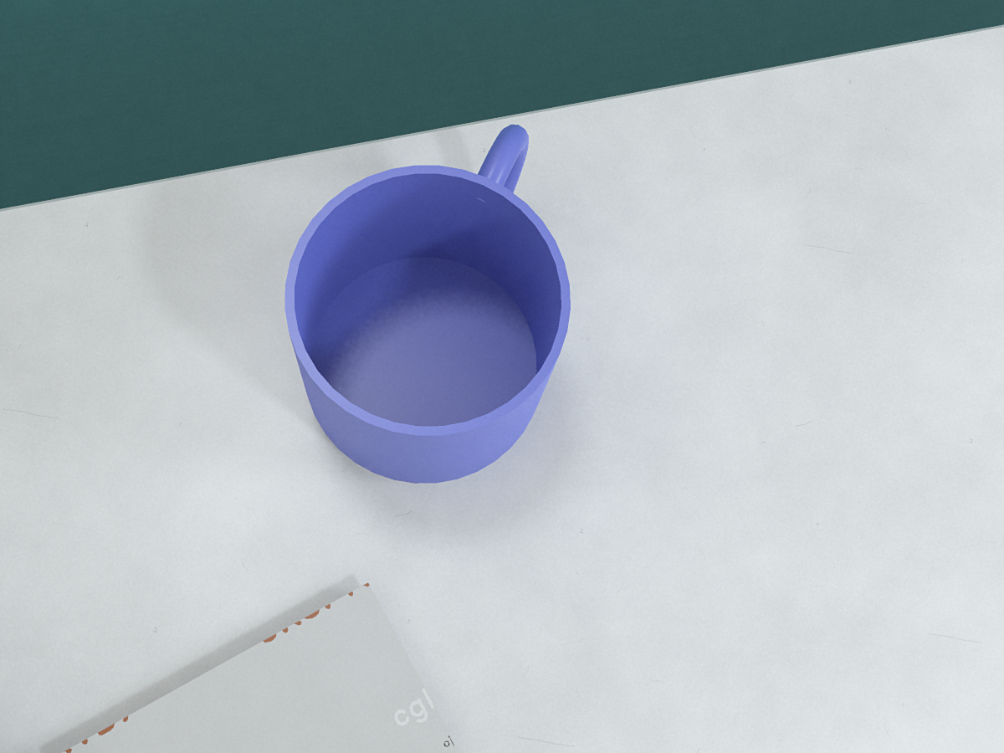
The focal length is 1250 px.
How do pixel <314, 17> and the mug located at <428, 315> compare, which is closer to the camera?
The mug located at <428, 315>.
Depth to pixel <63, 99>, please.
108.8 cm.
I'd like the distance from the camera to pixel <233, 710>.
43.3 cm.
